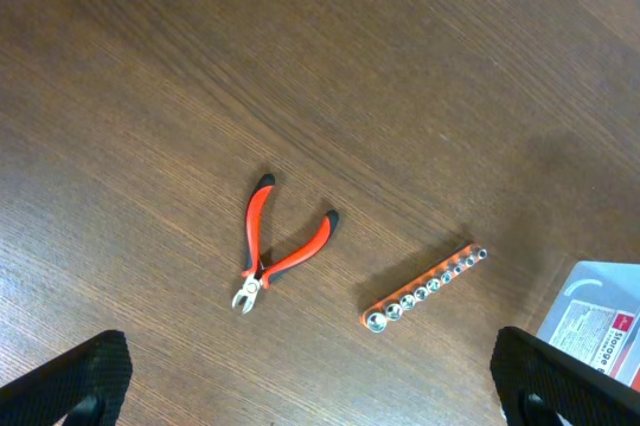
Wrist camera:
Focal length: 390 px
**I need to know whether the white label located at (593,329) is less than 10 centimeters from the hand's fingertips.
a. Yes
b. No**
b.

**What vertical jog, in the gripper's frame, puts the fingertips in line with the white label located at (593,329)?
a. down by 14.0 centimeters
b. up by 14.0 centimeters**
a.

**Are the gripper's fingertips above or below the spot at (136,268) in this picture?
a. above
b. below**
b.

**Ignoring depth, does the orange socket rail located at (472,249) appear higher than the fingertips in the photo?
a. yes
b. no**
a.

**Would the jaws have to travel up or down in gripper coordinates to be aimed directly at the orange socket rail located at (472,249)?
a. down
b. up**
a.

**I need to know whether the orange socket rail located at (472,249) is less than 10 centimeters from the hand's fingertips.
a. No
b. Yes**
a.

